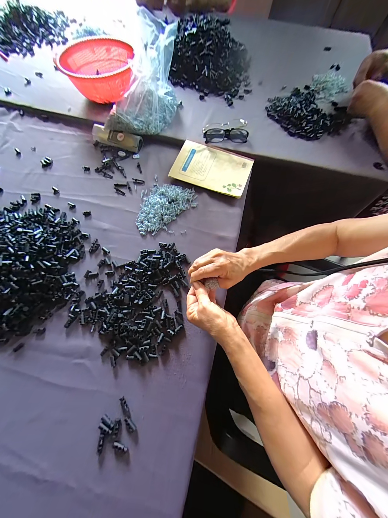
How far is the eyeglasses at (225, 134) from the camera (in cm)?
48.6
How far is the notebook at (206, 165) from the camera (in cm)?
46.9
